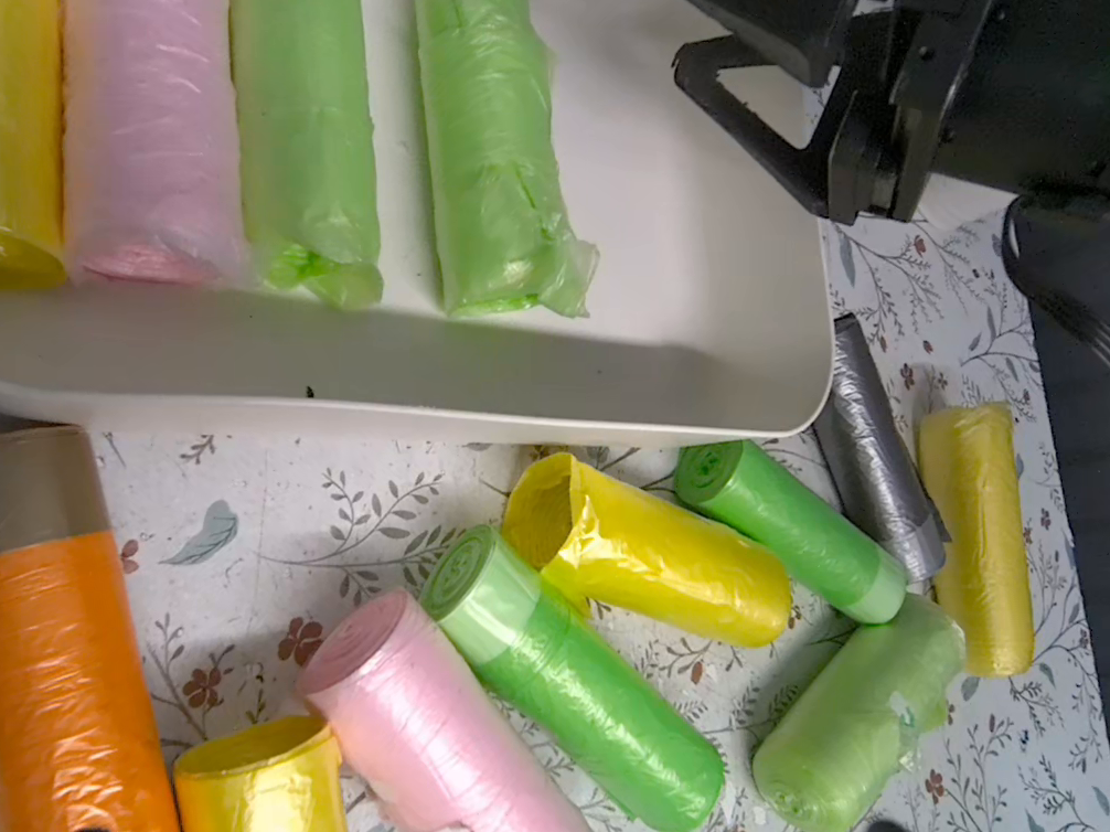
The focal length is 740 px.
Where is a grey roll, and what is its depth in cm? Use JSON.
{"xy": [870, 459], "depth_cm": 42.0}
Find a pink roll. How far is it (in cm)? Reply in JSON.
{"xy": [149, 46], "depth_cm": 22.0}
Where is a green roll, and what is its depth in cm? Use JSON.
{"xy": [297, 55], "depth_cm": 24.5}
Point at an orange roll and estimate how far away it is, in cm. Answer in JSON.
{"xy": [51, 700], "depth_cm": 19.4}
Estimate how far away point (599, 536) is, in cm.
28.8
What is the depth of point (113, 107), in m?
0.215
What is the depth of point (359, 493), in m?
0.290
